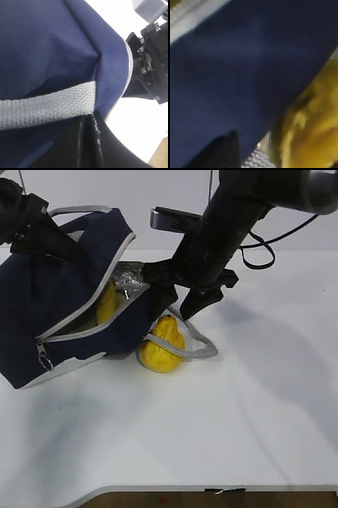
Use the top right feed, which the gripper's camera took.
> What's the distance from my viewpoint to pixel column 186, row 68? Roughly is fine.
13 centimetres
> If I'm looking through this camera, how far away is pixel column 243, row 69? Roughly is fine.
13 centimetres
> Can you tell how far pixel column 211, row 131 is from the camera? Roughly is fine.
15 centimetres
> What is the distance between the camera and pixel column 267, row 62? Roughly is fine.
14 centimetres
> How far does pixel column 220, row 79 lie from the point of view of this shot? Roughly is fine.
13 centimetres
